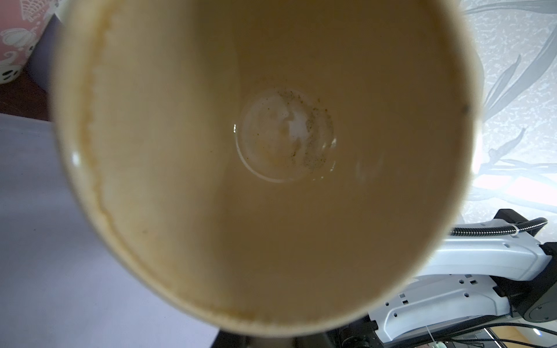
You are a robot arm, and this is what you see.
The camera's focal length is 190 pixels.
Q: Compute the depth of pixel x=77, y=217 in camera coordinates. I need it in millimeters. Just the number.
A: 198
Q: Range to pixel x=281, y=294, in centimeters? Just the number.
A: 6.2
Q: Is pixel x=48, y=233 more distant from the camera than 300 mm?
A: No.
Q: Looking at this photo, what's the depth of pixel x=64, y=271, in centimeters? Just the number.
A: 17.3
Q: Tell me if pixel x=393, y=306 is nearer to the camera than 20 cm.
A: No.
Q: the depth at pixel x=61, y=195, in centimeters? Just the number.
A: 19.6
